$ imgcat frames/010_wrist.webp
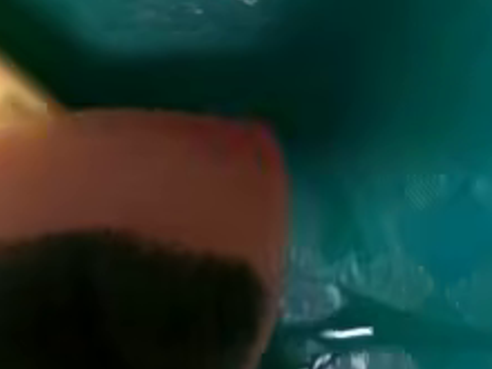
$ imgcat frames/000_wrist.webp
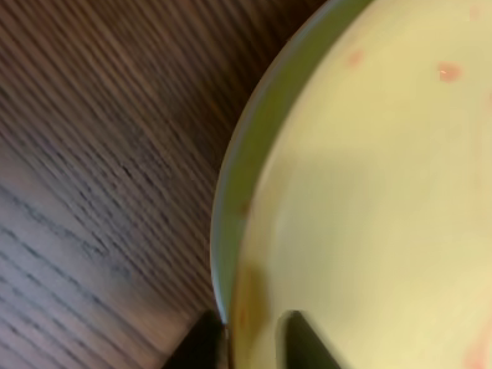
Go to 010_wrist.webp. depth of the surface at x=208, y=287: 87 mm
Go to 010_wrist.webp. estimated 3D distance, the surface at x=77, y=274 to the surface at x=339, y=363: 61 mm
